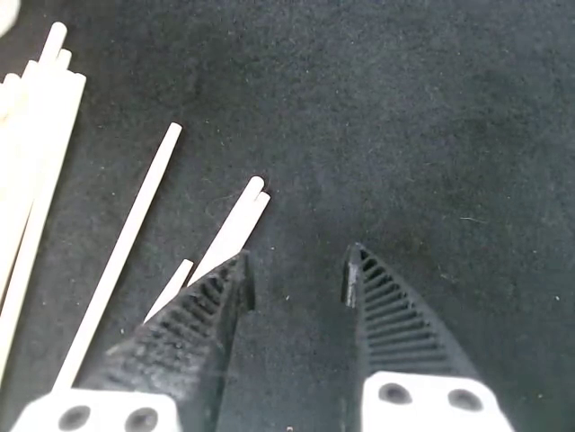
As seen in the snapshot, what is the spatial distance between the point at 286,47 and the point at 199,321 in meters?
0.129

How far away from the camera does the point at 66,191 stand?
170mm

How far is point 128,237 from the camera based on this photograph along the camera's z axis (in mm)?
165

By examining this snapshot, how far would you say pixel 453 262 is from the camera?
0.526 feet

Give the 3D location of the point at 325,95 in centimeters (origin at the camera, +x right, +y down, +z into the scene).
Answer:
(1.8, -4.9, 17.5)

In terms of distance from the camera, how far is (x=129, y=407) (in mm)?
73

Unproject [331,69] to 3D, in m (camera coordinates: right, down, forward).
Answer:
(0.021, -0.061, 0.177)

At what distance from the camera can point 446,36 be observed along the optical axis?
0.178 metres

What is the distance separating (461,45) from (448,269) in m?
0.097

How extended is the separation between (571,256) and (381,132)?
0.088 metres

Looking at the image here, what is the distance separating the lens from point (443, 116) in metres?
0.171

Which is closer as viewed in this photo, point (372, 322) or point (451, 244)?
point (372, 322)

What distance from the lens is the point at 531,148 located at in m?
0.168

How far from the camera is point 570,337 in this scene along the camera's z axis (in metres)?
0.154

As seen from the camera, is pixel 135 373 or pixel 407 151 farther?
pixel 407 151

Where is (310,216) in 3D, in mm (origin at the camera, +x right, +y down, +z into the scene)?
(11, 2, 166)

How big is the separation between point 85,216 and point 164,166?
0.038 meters

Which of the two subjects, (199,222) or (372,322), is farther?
(199,222)

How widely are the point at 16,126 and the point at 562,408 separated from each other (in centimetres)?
24.1

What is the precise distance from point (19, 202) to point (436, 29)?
0.189 metres

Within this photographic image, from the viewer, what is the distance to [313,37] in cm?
18.0
